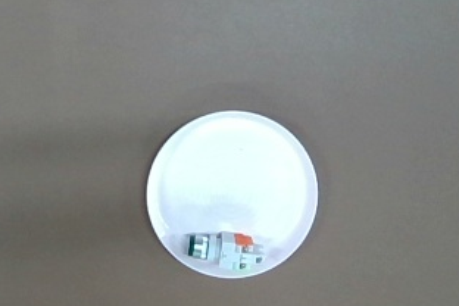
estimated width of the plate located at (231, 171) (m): 0.186
